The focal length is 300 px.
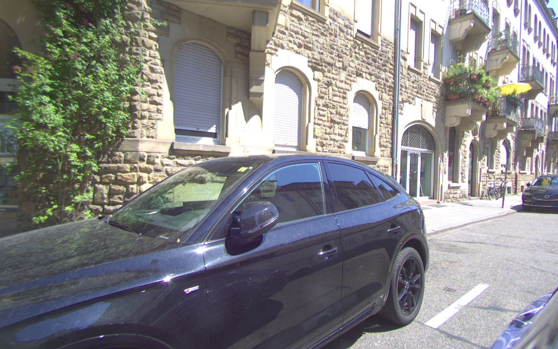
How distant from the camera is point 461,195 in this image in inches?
591

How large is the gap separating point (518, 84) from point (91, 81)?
70.1 feet

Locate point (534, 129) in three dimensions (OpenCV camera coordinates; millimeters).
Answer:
(18247, -3086, 21476)

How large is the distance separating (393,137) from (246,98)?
6.34 m

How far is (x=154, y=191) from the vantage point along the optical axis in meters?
2.44

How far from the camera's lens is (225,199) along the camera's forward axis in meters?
3.44

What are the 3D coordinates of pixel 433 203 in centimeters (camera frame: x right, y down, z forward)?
(653, 118, 1284)

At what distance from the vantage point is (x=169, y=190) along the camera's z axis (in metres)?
2.78

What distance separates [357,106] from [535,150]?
22349 mm

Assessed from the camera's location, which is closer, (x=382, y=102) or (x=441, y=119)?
(x=382, y=102)

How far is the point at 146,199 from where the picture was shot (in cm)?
266

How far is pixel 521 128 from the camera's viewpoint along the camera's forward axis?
2187 cm

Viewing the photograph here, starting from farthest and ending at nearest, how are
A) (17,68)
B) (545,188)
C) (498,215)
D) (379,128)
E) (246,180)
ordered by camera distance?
(545,188) > (498,215) > (379,128) > (17,68) > (246,180)

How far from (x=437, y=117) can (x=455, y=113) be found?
3.47ft

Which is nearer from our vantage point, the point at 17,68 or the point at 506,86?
the point at 17,68

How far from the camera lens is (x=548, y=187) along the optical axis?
1280 centimetres

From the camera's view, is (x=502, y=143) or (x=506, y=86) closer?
(x=506, y=86)

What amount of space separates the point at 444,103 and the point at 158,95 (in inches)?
499

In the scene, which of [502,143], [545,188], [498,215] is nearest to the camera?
[498,215]

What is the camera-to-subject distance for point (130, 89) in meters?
5.31

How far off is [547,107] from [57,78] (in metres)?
36.7

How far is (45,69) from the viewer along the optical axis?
4.32 m

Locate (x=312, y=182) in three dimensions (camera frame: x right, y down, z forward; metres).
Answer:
(0.27, 0.06, 2.45)
